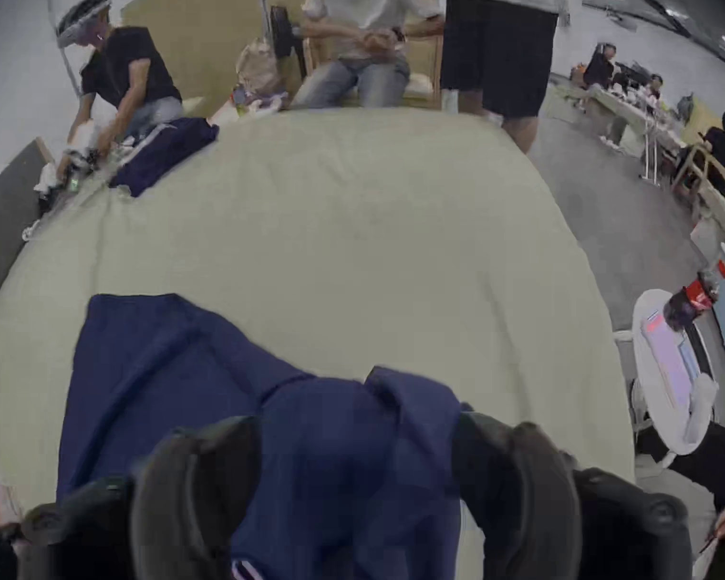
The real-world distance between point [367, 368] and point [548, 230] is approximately 36.0 cm.
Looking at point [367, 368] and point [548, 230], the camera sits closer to point [367, 368].
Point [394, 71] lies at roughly 80.9 cm from the camera.
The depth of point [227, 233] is 38.0 cm.
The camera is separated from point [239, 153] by 54.5 cm.
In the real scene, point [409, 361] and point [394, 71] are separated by 105.5 cm, point to point.
